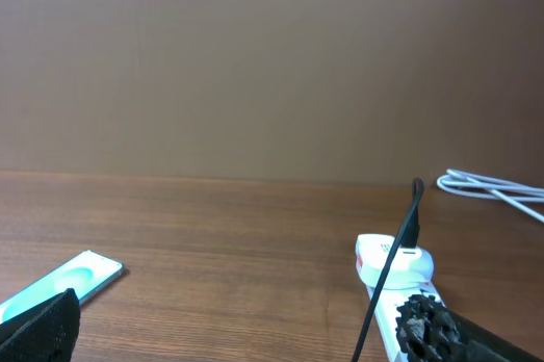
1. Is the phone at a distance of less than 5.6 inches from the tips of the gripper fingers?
no
